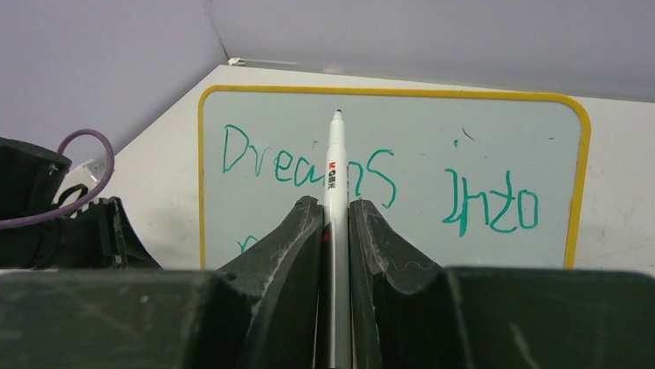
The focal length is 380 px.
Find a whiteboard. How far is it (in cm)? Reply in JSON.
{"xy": [467, 158], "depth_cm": 29.2}
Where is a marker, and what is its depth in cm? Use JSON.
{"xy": [334, 314], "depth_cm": 10.5}
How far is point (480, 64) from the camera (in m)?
0.710
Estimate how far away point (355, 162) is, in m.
0.329
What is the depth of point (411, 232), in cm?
31.6
